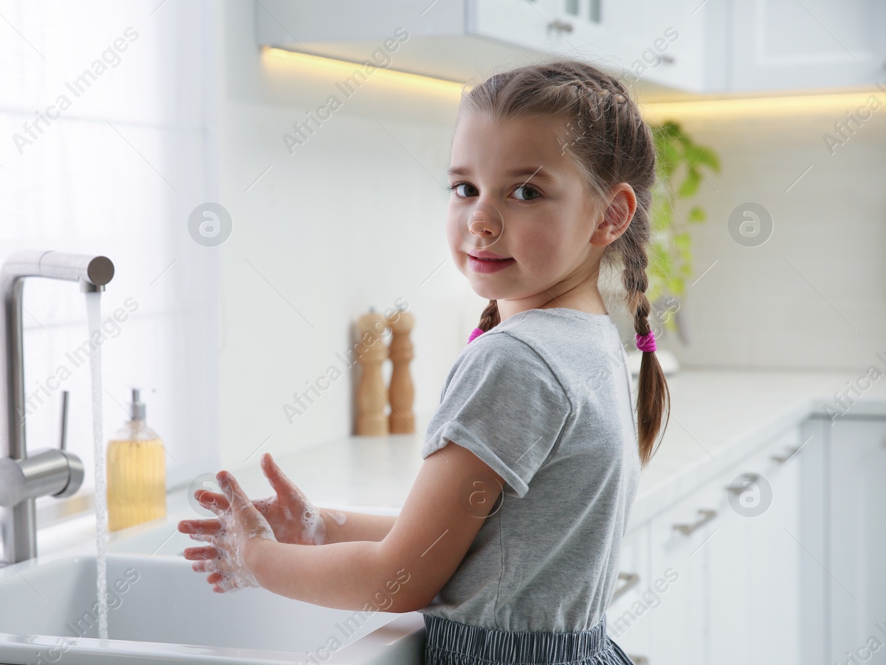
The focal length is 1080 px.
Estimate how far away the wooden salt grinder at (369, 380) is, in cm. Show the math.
Edge pixels: (372, 310), (371, 435)
Physical size ≈ 23.3 cm
Apparent size = √((372 - 371)² + (435 - 310)²) = 125 px
Distance from the camera = focal length · physical size / apparent size = 1080 · 23.3 / 125 = 201.3 cm
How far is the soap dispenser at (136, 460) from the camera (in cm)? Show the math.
Edge pixels: (132, 388), (136, 524)
Physical size ≈ 16.6 cm
Apparent size = √((136 - 132)² + (524 - 388)²) = 136 px
Distance from the camera = focal length · physical size / apparent size = 1080 · 16.6 / 136 = 131.8 cm
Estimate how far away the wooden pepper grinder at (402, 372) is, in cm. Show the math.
Edge pixels: (400, 311), (401, 433)
Physical size ≈ 23.1 cm
Apparent size = √((401 - 400)² + (433 - 311)²) = 122 px
Distance from the camera = focal length · physical size / apparent size = 1080 · 23.1 / 122 = 204.5 cm
